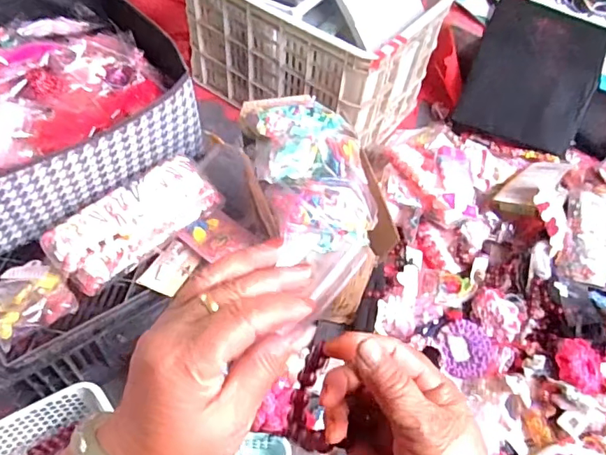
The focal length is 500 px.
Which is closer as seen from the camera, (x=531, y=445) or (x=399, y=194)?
(x=531, y=445)

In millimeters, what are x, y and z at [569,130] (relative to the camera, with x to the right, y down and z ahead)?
(628, -228, 1156)

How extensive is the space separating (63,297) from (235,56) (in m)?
0.685

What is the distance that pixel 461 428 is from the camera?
0.863ft

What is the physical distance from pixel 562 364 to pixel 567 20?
0.854m

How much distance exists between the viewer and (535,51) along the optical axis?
120.8cm

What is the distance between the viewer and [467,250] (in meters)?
0.996

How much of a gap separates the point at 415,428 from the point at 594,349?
0.762 metres

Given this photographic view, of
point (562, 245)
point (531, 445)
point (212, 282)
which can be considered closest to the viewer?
point (212, 282)

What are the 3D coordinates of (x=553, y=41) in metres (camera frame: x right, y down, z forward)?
(0.612, -0.454, 1.200)

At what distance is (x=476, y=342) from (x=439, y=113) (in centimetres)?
64.3

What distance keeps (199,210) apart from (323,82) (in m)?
0.416

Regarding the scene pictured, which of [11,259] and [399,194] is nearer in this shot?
[11,259]

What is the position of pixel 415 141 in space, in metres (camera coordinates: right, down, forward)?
(0.252, -0.193, 1.106)

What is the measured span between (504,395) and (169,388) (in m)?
0.741

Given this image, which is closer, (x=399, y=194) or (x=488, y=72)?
(x=399, y=194)

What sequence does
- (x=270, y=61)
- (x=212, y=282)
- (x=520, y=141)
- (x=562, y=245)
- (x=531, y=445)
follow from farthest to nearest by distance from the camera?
(x=520, y=141) > (x=270, y=61) > (x=562, y=245) > (x=531, y=445) > (x=212, y=282)

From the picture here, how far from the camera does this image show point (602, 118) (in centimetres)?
116.6

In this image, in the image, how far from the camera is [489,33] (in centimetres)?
122.9

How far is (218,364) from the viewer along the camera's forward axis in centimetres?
22.6

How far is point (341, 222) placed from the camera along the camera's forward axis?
2.238ft

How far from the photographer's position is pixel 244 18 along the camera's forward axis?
100.6 centimetres

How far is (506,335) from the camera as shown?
0.855 m
